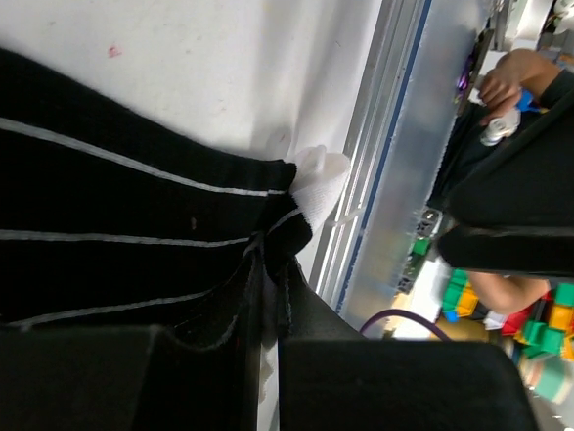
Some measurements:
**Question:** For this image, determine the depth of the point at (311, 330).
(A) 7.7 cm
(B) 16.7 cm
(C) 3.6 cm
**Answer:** (A)

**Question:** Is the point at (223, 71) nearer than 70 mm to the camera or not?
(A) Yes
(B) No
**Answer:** (B)

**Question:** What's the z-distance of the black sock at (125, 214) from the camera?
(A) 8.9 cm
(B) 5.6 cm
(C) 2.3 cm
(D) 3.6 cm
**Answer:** (A)

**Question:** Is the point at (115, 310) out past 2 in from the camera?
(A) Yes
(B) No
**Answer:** (A)

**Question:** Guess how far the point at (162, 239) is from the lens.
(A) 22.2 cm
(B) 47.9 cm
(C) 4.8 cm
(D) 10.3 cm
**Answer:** (D)

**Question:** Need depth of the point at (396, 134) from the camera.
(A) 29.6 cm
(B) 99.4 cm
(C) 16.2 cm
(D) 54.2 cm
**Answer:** (A)

